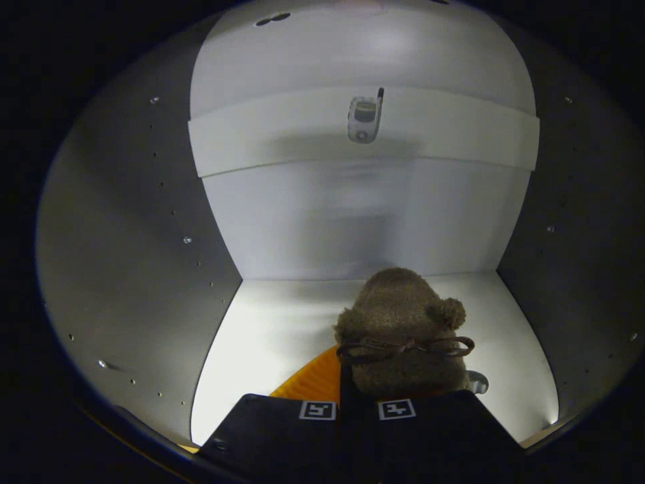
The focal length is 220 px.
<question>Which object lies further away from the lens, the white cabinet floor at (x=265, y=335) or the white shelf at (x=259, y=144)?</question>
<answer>Seen from the camera, of the white cabinet floor at (x=265, y=335) and the white shelf at (x=259, y=144) the further one is the white cabinet floor.</answer>
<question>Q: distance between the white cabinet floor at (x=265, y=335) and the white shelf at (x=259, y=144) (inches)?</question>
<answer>The white shelf at (x=259, y=144) lies at a distance from the white cabinet floor at (x=265, y=335) of about 7.8 inches.</answer>
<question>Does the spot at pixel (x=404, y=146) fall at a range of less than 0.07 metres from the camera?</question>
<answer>no</answer>
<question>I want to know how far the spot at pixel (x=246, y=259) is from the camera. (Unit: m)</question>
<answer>The distance from the camera to the spot at pixel (x=246, y=259) is 0.249 metres.</answer>
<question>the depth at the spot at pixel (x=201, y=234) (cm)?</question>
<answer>The camera is separated from the spot at pixel (x=201, y=234) by 19.5 centimetres.</answer>
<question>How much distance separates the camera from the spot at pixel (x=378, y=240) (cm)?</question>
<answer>The z-distance from the camera to the spot at pixel (x=378, y=240) is 21.2 centimetres.</answer>
